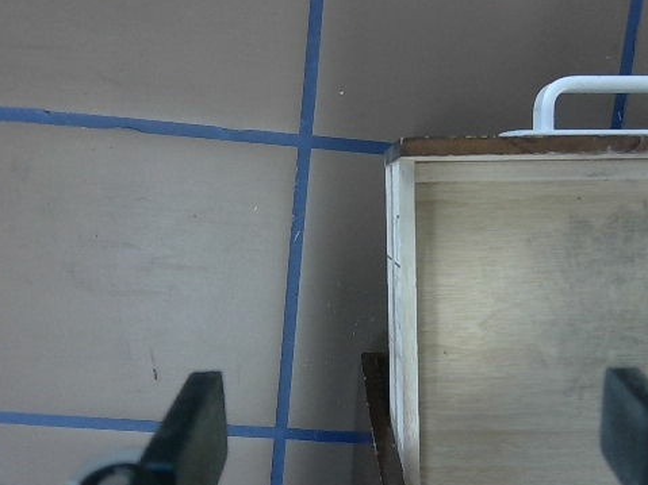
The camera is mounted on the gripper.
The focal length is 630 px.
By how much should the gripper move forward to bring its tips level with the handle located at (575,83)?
Approx. 20.4 centimetres.
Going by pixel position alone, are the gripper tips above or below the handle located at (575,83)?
Below.
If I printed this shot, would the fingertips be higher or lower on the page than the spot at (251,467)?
Higher.
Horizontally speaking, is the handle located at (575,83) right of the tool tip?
Yes.
